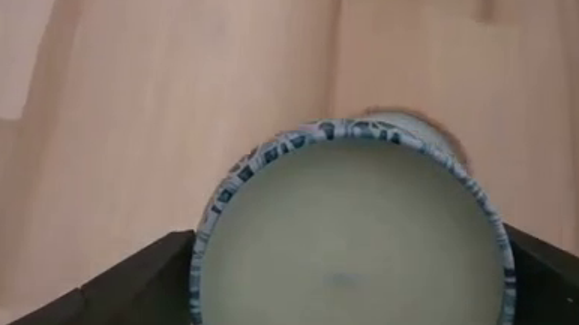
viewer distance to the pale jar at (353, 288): 0.091 meters
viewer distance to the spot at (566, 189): 0.220 meters
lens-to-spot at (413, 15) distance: 0.244 meters
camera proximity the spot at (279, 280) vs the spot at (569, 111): the spot at (279, 280)
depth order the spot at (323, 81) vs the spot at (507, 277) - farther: the spot at (323, 81)
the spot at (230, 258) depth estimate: 0.091 meters
